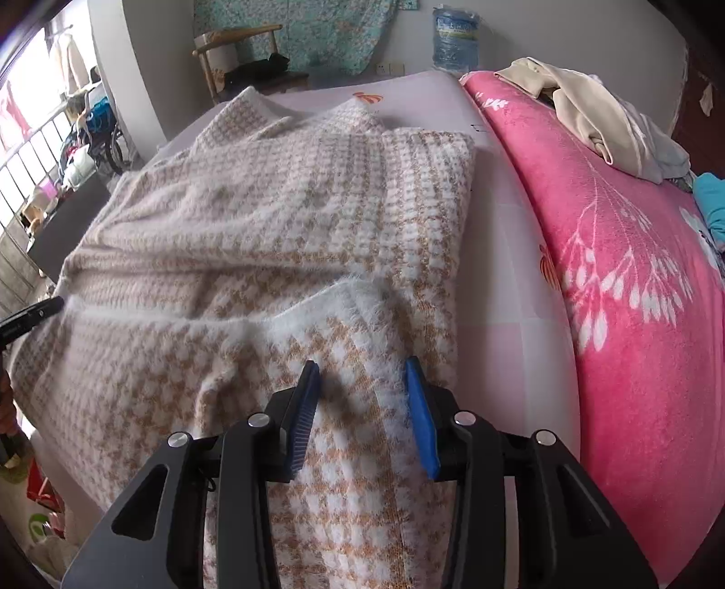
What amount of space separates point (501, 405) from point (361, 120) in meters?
0.290

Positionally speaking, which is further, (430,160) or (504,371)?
(430,160)

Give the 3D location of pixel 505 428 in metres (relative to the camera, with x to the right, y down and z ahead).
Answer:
(0.071, 0.063, 0.113)

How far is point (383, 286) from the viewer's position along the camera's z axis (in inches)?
5.43

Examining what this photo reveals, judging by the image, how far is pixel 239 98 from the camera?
0.288m

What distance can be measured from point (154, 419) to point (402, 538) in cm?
13.3

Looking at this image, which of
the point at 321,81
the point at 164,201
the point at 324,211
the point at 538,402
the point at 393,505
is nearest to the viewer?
the point at 393,505

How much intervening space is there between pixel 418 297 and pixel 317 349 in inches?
2.17

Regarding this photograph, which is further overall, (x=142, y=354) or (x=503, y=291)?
(x=503, y=291)

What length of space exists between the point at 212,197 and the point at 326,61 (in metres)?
1.613

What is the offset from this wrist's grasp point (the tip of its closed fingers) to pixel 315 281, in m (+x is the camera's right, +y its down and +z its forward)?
(-0.026, -0.047, 0.025)

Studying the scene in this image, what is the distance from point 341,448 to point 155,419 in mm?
99

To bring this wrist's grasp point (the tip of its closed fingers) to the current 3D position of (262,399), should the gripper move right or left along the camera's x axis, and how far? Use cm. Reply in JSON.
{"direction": "left", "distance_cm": 4.7}

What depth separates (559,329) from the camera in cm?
14.0

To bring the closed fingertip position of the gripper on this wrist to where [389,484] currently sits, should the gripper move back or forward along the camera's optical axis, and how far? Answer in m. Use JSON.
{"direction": "back", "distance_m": 0.034}

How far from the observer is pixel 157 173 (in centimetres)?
24.1

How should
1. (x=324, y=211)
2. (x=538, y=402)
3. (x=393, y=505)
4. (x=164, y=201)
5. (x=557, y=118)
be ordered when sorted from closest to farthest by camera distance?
1. (x=393, y=505)
2. (x=538, y=402)
3. (x=324, y=211)
4. (x=164, y=201)
5. (x=557, y=118)

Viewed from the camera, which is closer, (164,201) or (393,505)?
(393,505)

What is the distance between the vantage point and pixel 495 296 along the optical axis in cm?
14.9

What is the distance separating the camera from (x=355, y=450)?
0.334ft

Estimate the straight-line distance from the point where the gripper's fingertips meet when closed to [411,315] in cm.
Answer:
3.7

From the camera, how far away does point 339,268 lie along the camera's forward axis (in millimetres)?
151

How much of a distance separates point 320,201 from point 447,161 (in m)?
0.105

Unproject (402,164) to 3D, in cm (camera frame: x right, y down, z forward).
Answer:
(3.2, -10.7, 20.0)

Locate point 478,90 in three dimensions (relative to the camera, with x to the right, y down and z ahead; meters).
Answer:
(0.208, -0.371, 0.359)

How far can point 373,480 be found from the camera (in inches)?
3.80

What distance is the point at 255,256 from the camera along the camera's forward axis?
0.155 meters
